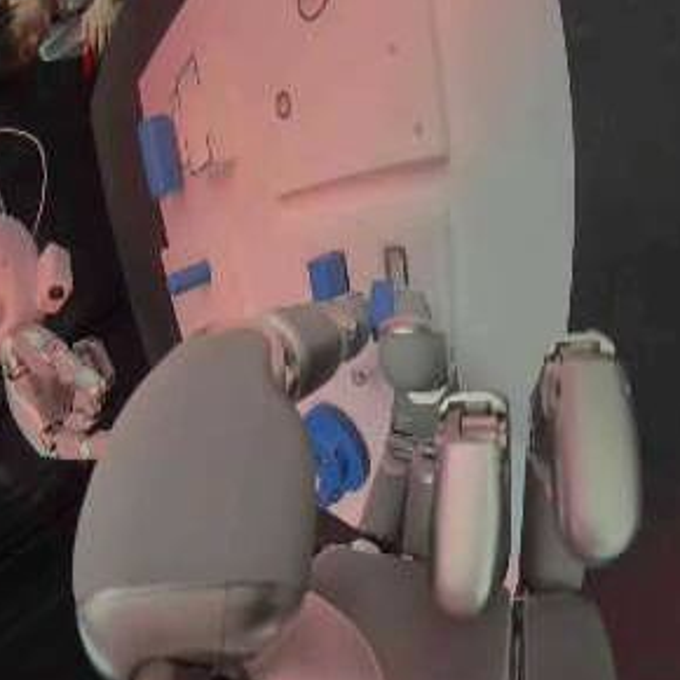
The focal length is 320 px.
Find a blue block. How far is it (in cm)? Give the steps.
Location: (155, 132)
Edges: (154, 115), (166, 194)
Size in the image = sqrt((166 - 154)^2 + (194 - 115)^2) = 80 px
Physical size: about 6.2 cm
Distance = focal length * physical size / size in the image = 320 * 6.2 / 80 = 24.8 cm
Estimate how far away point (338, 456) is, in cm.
21.2
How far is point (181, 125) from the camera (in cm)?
21.9
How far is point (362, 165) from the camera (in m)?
0.136
